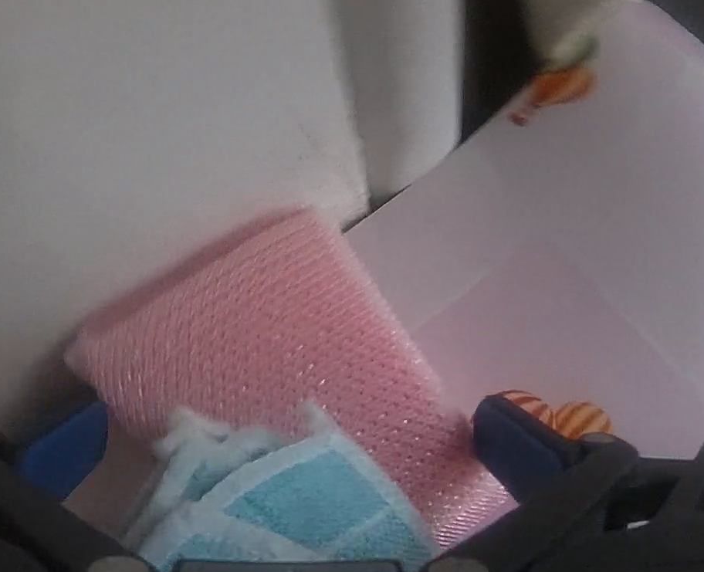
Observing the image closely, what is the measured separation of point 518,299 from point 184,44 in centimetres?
14.3

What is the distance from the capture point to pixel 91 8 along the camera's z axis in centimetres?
9.7

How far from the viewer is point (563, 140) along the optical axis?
225 millimetres

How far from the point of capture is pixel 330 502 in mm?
118

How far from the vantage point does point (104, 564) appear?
0.059 metres

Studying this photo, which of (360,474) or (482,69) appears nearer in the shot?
(360,474)

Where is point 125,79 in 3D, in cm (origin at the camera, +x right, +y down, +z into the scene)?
(-5.1, -4.7, 11.7)

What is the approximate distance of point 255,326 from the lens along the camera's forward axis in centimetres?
14.7

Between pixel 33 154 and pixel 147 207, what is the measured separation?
41mm

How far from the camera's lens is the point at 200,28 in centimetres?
11.7

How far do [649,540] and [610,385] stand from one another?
136 mm

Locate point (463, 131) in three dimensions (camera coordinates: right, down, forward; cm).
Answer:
(4.6, -6.2, 22.3)

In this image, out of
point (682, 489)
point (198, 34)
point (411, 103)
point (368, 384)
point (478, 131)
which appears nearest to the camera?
point (682, 489)

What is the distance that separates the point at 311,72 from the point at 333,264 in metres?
0.053

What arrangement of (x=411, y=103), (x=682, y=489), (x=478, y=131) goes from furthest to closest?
(x=478, y=131) → (x=411, y=103) → (x=682, y=489)

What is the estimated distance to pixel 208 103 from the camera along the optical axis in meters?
0.137

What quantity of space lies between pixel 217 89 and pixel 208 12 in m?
0.024

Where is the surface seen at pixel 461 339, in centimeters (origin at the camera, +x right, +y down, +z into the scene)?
(3.9, 1.9, 20.1)

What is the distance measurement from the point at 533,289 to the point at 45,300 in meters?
0.166

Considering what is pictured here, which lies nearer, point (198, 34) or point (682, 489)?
point (682, 489)

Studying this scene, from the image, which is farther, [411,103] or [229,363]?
[411,103]

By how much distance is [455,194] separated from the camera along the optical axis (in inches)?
8.76

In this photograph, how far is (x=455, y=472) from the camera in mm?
139
